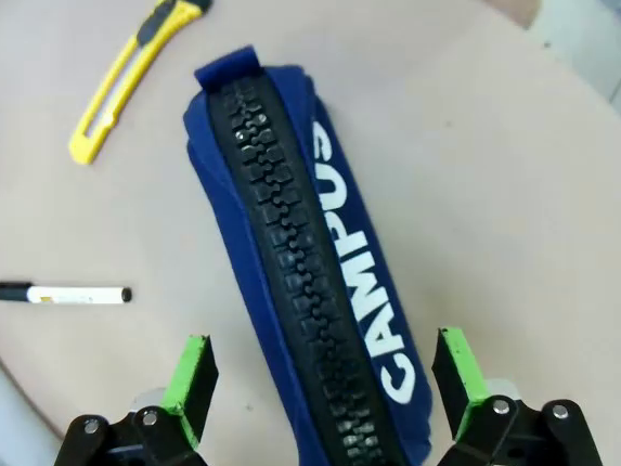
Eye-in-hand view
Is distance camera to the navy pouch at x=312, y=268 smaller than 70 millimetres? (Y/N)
N
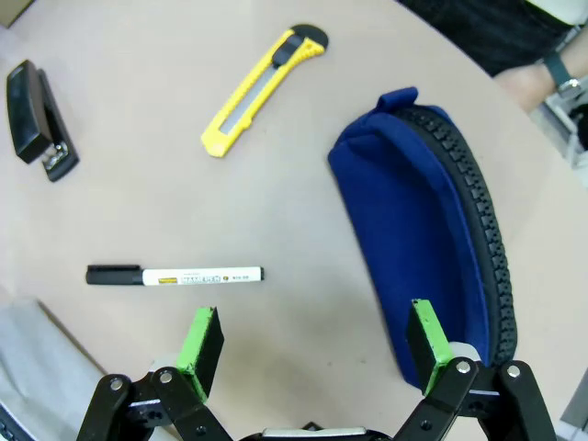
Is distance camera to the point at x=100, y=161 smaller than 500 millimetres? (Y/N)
Y
